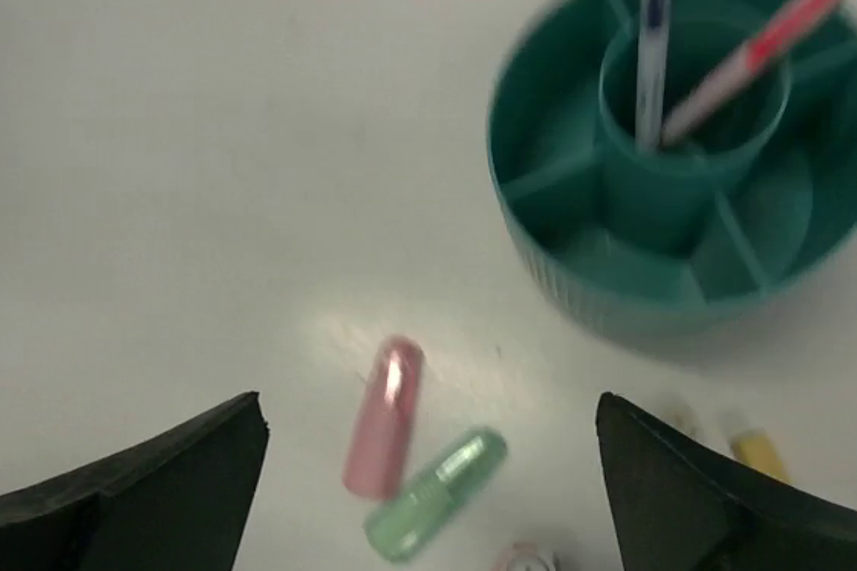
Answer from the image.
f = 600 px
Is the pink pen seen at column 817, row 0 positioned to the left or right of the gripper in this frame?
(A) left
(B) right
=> (B) right
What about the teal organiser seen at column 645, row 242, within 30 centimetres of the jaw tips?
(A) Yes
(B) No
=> (A) Yes
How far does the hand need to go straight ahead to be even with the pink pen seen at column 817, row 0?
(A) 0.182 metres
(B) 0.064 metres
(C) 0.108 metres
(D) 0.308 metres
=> (C) 0.108 metres
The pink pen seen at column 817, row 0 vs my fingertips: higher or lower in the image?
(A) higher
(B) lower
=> (A) higher
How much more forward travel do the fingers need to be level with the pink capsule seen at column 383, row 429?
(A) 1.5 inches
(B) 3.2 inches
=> (B) 3.2 inches
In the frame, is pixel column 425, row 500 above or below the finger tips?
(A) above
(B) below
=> (B) below
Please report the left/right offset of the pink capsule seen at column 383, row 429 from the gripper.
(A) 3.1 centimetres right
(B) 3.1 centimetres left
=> (B) 3.1 centimetres left
